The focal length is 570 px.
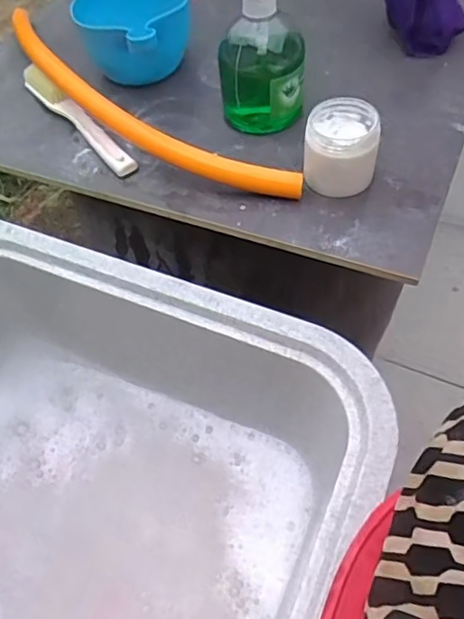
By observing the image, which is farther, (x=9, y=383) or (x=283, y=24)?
(x=9, y=383)

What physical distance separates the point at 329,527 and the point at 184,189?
0.329 m

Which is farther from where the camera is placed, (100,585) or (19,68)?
(19,68)

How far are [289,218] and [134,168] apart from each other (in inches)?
6.66

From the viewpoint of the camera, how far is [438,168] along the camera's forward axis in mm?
552

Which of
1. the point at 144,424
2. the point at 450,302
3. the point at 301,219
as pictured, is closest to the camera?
the point at 301,219

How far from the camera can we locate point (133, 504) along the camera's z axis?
0.599 metres

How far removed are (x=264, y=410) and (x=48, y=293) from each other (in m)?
0.269

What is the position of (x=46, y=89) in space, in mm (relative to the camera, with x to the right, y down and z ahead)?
(-212, -252, 638)

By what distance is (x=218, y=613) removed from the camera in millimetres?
538

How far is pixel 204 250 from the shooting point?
0.662m

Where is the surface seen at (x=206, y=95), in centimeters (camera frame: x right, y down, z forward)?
(-3.0, -24.7, 65.3)

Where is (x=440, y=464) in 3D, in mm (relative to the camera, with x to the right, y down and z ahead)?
(86, 64, 245)

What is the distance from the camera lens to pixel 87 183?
58.1cm

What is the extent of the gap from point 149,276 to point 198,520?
0.828 ft

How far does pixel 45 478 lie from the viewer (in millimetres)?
619

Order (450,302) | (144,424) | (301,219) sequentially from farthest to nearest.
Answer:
1. (450,302)
2. (144,424)
3. (301,219)

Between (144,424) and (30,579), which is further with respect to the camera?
(144,424)

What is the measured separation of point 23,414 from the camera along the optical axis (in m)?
0.672

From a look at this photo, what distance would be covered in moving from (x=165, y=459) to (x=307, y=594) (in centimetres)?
26.3

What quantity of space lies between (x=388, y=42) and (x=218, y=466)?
1.776 ft

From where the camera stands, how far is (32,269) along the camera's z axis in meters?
0.593

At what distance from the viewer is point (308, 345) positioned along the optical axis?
0.504 metres
